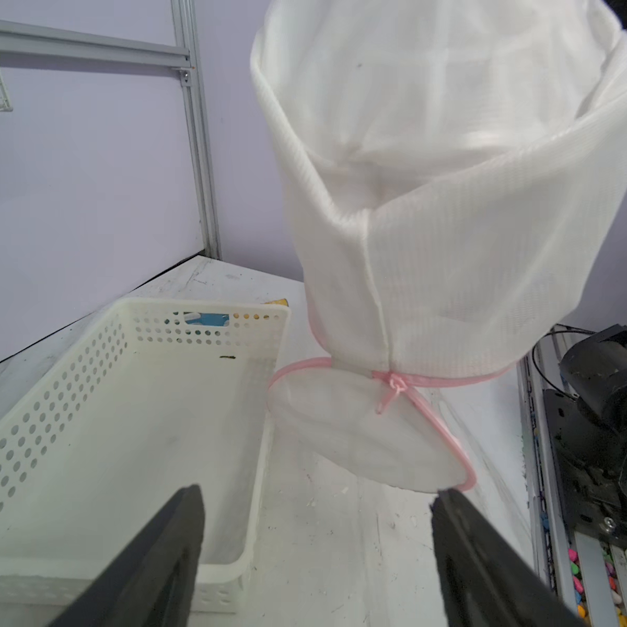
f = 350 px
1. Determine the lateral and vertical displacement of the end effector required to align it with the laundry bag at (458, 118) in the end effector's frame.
The gripper should go 4.4cm right and 8.8cm up.
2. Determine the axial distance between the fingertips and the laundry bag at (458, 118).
6.7cm more.
